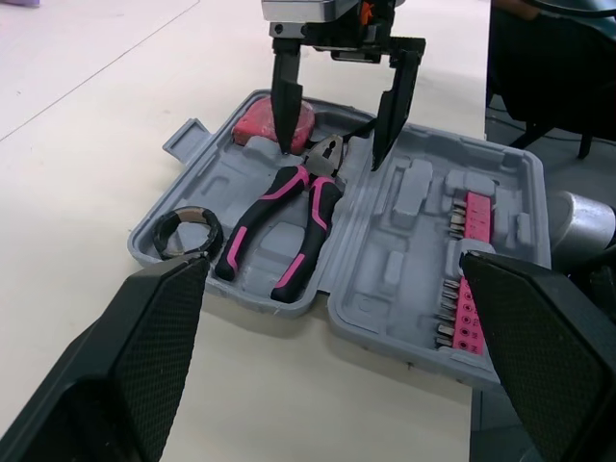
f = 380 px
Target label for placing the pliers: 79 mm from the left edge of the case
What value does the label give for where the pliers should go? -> The label gives 79 mm from the left edge of the case.
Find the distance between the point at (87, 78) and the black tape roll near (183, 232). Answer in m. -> around 0.260 metres
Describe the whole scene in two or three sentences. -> An open grey plastic tool case lies on a pale tabletop, with pliers, a dark ring-shaped roll and a red object in one half and pink holders of metal bits in the other. Dark gripper fingers reach in from the bottom corners, and another two-fingered gripper hangs over the case from the top. A metallic cylindrical object and a dark area are visible on the right.
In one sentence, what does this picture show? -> It shows an open grey tool case on a pale table, with pliers and bits inside and grippers around it.
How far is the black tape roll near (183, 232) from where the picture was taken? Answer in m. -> around 0.245 metres
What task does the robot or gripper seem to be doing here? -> It seems to be packing tools into, or taking them out of, an open toolbox.
